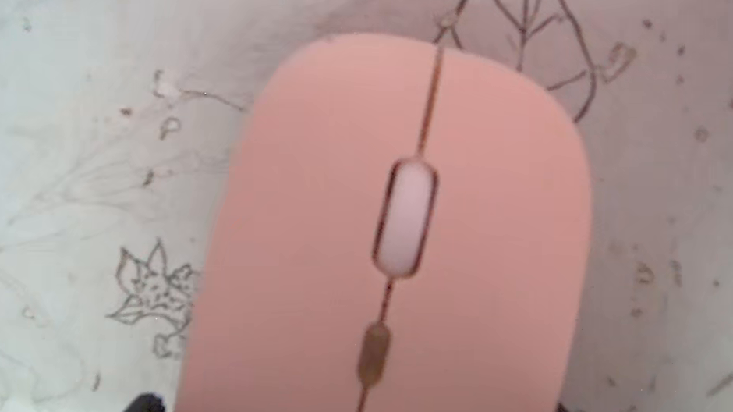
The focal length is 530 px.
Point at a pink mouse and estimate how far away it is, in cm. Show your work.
Pixel: (387, 305)
Endpoints: (197, 302), (563, 375)
Size in the image = √((563 − 197)² + (375 − 302)²) = 373 px
Physical size ≈ 5.5 cm
Distance from the camera = focal length × physical size ÷ size in the image = 530 × 5.5 ÷ 373 = 7.8 cm
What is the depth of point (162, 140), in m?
0.10
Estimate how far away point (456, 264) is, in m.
0.08
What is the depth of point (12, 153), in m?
0.10
